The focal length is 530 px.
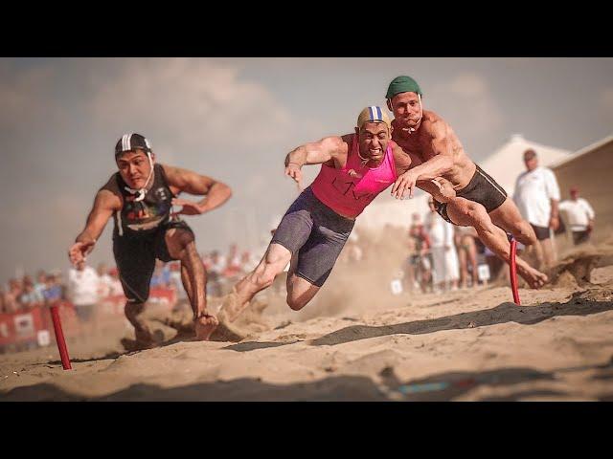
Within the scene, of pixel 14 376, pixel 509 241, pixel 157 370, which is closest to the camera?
pixel 157 370

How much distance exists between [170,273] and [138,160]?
10272 mm

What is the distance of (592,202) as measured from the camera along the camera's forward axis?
13359mm

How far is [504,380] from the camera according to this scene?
239cm

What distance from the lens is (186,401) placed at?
2555 millimetres

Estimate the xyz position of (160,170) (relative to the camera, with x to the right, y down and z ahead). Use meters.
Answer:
(-1.45, -0.59, 5.23)

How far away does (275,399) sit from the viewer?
2.49 meters

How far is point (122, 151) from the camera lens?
4875 millimetres

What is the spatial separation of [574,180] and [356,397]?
42.8 feet

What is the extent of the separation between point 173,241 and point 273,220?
11.9 metres

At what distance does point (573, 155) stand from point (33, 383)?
44.3 ft

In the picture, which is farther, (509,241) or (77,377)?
(509,241)

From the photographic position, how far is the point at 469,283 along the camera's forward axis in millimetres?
10789

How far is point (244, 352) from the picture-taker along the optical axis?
372cm

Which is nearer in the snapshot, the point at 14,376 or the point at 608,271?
the point at 14,376

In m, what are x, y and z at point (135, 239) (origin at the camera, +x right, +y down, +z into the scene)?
(-1.72, 0.10, 5.30)

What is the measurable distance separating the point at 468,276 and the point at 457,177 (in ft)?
22.7

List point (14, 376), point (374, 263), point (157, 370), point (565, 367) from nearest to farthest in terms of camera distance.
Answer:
point (565, 367)
point (157, 370)
point (14, 376)
point (374, 263)

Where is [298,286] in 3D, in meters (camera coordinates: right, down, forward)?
(-0.08, 0.54, 4.95)

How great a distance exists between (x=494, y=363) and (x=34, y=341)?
35.1 ft

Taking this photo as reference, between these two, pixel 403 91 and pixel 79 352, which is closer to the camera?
pixel 403 91

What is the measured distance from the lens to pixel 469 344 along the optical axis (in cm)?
315

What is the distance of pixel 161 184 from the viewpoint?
5.20 m
